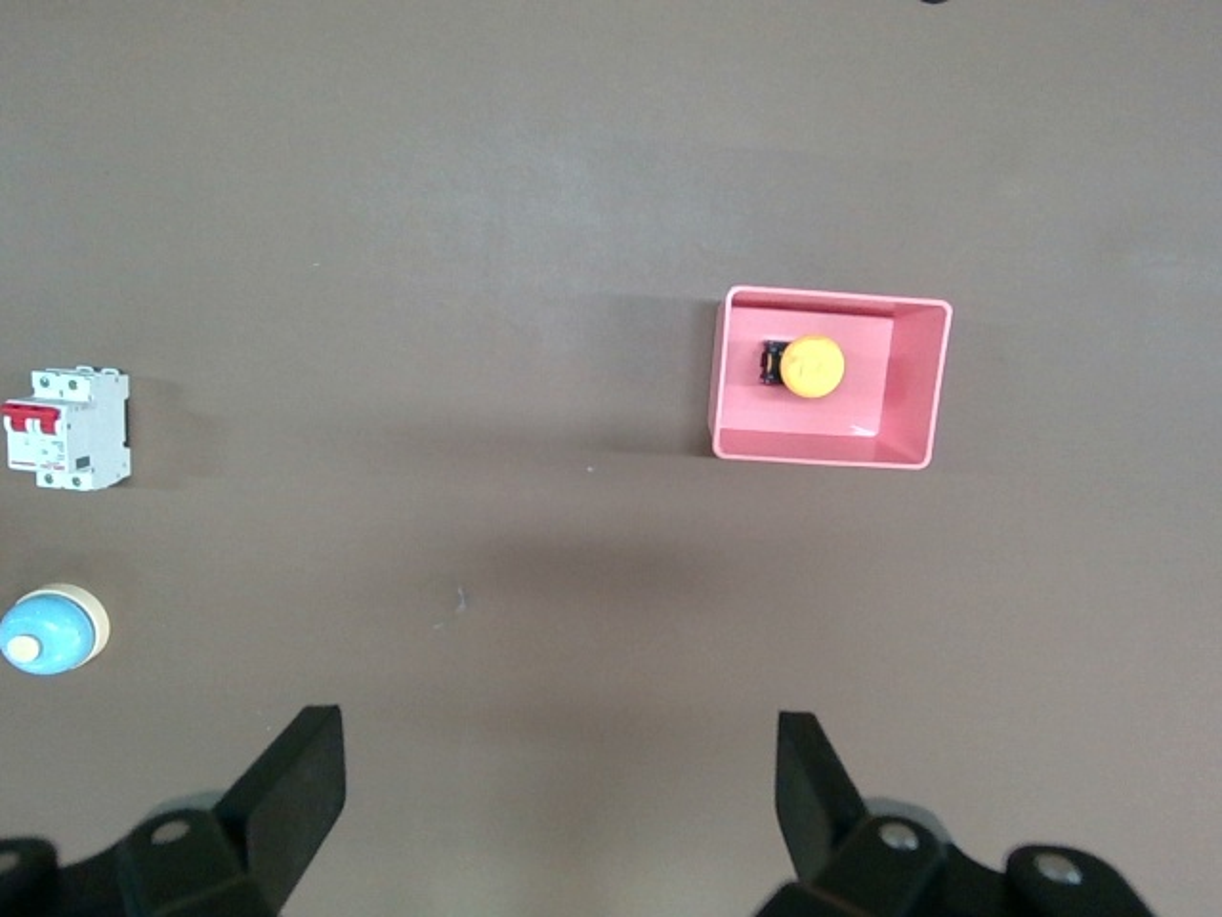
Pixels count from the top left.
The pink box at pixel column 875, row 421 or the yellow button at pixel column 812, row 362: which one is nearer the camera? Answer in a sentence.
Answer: Between the pink box at pixel column 875, row 421 and the yellow button at pixel column 812, row 362, the lens is nearest to the yellow button.
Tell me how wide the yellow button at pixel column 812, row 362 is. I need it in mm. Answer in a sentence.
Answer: To fit around the yellow button at pixel column 812, row 362, the fingers should spread 39mm.
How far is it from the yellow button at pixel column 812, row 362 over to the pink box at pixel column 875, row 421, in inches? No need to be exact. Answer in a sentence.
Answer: The direct distance between the yellow button at pixel column 812, row 362 and the pink box at pixel column 875, row 421 works out to 5in.
